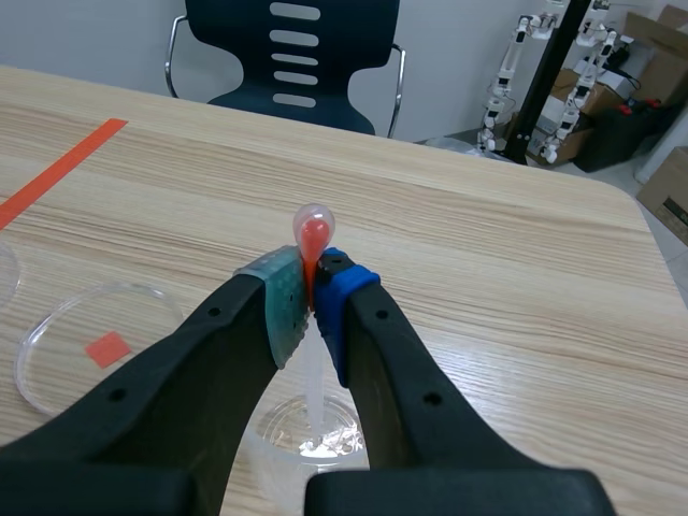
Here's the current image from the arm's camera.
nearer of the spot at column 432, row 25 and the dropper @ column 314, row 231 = the dropper @ column 314, row 231
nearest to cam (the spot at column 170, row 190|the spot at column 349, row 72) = the spot at column 170, row 190
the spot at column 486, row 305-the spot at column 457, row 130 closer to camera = the spot at column 486, row 305
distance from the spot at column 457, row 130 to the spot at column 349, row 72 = 88.1cm
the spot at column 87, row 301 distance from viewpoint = 27.5cm
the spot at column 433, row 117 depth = 164.3cm
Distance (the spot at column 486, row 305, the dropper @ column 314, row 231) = 22.5cm
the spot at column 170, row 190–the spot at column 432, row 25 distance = 127.2cm
